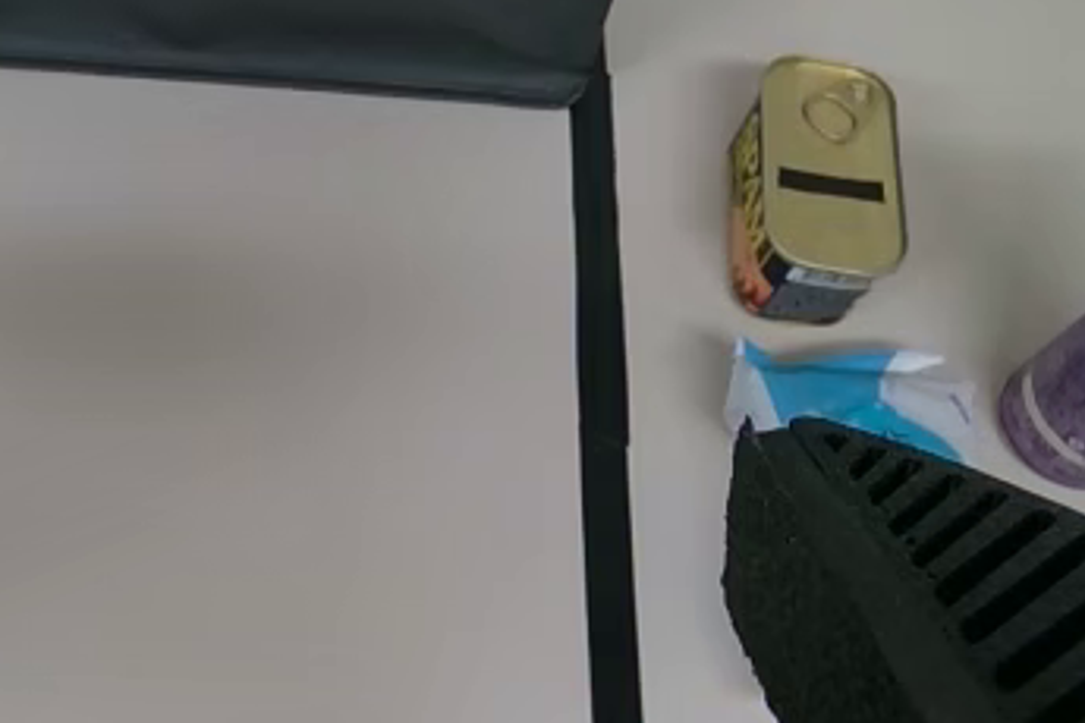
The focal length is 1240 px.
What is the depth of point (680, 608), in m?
0.447
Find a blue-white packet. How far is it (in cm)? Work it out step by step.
Location: (891, 394)
Endpoints: (730, 379), (973, 411)
Size in the image = sqrt((973 - 730)**2 + (411 - 379)**2) = 245 px
Real size ~ 8.5 cm
Depth = focal length * real size / size in the image = 1240 * 8.5 / 245 = 43.0 cm
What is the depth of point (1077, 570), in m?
0.086
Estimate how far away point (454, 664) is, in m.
0.432
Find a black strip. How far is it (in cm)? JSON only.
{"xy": [592, 130], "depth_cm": 53.5}
